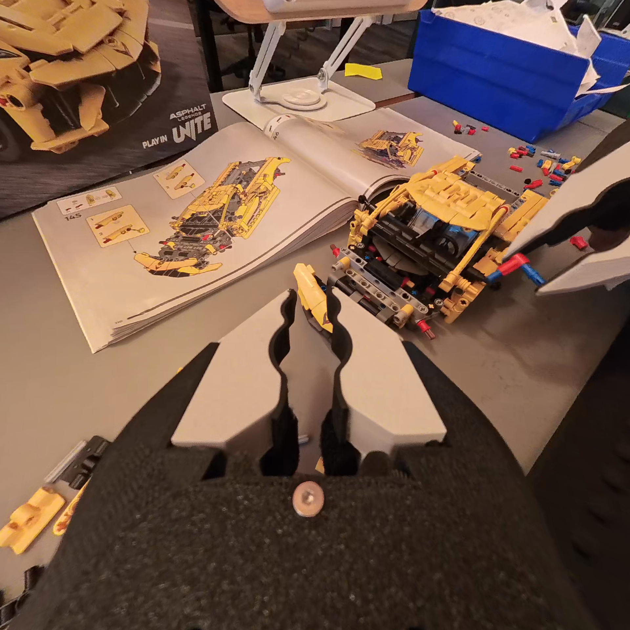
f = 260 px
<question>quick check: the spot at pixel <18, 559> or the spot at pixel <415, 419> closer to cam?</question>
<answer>spot at pixel <415, 419></answer>
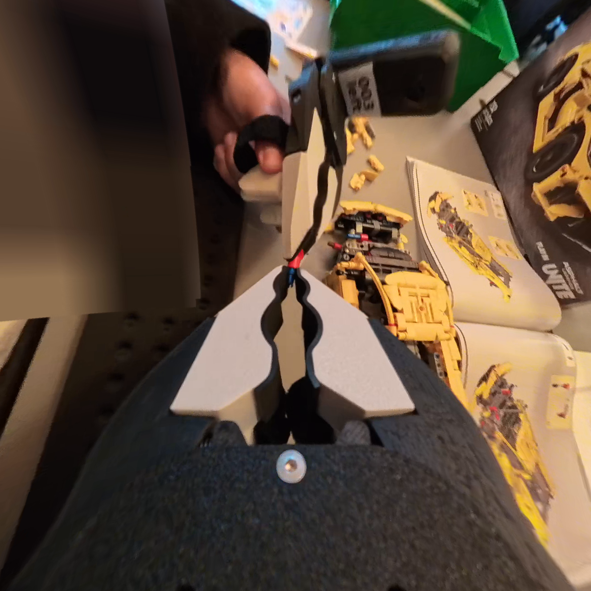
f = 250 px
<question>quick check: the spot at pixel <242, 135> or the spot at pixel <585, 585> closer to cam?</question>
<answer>spot at pixel <242, 135></answer>
